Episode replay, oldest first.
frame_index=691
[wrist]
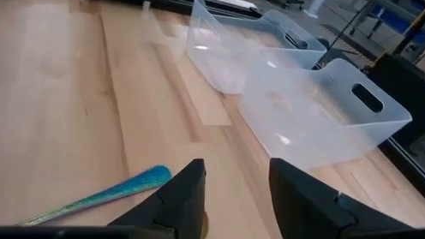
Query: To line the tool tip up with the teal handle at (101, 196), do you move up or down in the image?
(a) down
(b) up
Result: (a)
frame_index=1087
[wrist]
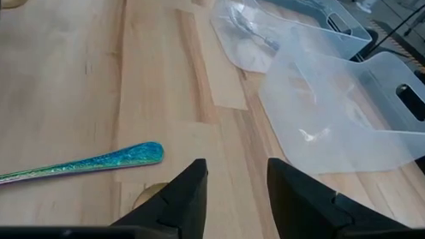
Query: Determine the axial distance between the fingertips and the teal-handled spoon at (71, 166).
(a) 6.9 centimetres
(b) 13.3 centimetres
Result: (a)
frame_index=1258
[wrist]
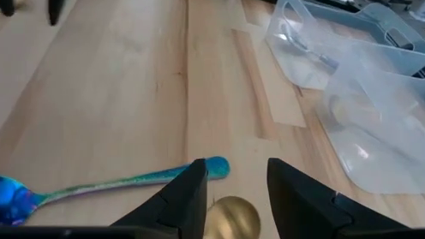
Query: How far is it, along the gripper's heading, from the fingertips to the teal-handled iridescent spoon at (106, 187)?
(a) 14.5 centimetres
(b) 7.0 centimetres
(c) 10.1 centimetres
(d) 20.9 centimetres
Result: (b)
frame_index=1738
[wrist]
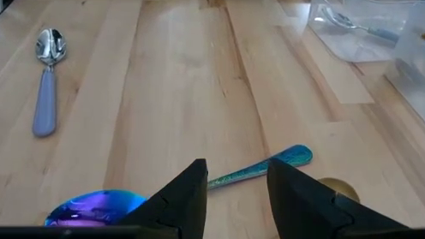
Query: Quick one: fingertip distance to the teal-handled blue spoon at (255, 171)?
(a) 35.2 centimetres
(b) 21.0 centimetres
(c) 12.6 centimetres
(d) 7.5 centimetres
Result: (c)
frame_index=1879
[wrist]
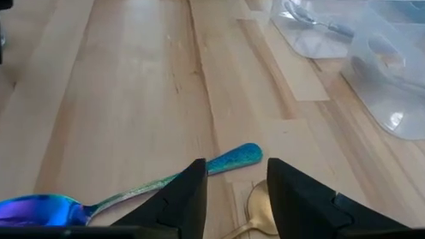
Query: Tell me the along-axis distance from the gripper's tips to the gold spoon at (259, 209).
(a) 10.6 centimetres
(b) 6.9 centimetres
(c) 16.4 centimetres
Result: (b)
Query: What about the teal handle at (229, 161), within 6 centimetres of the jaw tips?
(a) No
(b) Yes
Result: (a)
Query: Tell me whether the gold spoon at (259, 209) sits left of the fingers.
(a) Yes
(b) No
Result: (b)
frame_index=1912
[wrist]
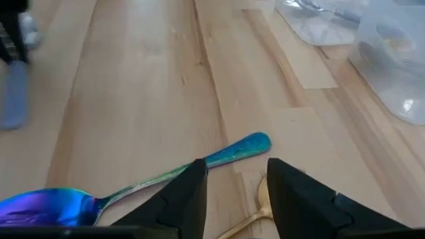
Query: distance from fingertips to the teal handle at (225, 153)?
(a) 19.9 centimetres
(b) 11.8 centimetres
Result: (b)
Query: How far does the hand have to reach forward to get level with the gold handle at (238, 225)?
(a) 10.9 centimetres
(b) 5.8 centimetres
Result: (b)
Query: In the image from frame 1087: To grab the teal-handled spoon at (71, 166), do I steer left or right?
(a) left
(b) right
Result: (a)
